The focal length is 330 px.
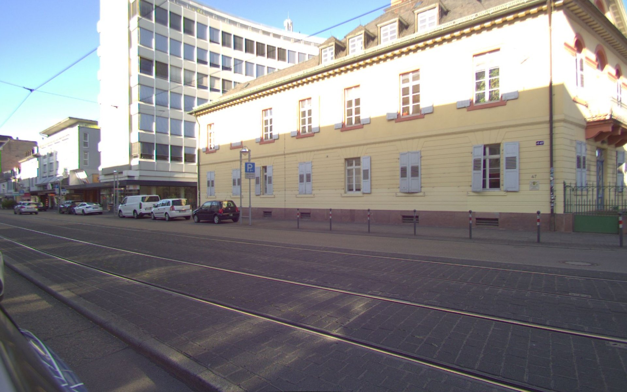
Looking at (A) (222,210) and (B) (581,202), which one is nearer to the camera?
(B) (581,202)

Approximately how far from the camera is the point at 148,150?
38170 millimetres

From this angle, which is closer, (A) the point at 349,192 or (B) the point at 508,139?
(B) the point at 508,139

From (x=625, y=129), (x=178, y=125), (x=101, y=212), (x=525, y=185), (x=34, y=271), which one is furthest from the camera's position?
(x=178, y=125)

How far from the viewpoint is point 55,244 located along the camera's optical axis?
11.1 m

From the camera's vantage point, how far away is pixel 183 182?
135ft

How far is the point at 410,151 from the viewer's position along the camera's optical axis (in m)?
16.4

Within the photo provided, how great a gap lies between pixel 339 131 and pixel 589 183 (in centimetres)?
1171

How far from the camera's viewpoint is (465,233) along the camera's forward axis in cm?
1299

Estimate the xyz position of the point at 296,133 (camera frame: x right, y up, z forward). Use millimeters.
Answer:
(-777, 3895, 21414)

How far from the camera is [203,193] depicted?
92.9ft

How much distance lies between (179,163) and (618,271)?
136 feet

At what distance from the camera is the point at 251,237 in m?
13.3

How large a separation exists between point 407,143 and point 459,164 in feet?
9.01

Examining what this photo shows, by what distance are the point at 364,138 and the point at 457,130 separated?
4902mm

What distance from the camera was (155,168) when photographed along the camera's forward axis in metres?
38.6

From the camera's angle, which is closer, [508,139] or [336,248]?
[336,248]

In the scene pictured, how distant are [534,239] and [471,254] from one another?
4494 mm

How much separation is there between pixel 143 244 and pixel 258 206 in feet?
44.1

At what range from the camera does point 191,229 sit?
1780cm

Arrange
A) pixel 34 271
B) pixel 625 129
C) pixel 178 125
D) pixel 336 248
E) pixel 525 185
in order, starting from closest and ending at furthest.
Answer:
pixel 34 271, pixel 336 248, pixel 525 185, pixel 625 129, pixel 178 125

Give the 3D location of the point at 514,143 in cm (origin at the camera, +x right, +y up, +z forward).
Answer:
(859, 210, 1362)

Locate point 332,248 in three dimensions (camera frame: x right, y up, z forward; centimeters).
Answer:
(67, -145, 919)
